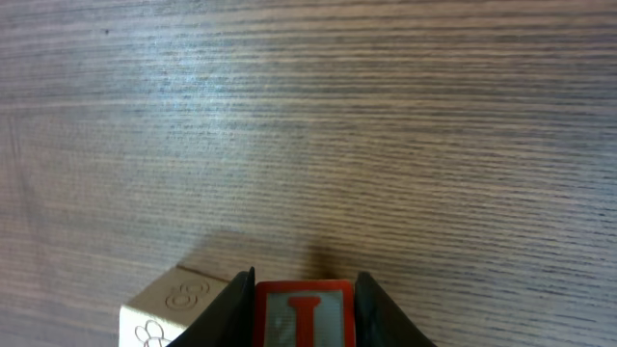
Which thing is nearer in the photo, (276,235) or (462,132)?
(462,132)

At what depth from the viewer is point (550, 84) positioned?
0.308 feet

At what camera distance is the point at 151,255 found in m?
0.137

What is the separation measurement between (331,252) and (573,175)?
3.23 inches

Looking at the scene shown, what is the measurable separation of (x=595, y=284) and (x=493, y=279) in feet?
0.098

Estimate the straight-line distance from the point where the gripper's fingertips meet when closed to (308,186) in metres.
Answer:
0.036

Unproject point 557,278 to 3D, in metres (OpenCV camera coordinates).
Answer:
(0.084, 0.035, 0.103)

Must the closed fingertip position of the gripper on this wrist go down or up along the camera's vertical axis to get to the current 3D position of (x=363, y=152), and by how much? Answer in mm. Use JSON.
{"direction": "up", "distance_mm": 42}

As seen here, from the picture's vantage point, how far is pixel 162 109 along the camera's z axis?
12.4 cm

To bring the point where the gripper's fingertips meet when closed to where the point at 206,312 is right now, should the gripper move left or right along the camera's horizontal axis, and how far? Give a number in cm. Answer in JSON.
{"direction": "left", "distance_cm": 2.1}

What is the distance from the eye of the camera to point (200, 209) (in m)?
0.127

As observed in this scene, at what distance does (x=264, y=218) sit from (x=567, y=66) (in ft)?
0.361

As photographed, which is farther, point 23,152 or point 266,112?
point 23,152

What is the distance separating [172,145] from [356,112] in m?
0.074

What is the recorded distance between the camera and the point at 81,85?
0.427ft

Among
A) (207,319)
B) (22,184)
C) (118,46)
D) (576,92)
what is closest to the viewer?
(207,319)

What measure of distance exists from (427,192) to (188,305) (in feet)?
0.304

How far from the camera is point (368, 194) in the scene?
0.111 metres

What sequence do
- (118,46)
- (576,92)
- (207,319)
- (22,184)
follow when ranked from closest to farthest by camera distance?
1. (207,319)
2. (576,92)
3. (118,46)
4. (22,184)

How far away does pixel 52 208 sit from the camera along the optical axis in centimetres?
14.5

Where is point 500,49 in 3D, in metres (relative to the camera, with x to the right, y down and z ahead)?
(0.060, -0.038, 0.095)

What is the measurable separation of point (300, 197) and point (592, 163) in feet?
0.306

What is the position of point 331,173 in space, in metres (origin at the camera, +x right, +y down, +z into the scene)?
(0.009, 0.001, 0.113)

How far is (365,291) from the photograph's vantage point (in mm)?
79

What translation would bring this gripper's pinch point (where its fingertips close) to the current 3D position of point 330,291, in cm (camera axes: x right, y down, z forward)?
(0.8, 0.4, 0.6)

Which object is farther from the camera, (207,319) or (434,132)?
(434,132)

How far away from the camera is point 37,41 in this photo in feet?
0.432
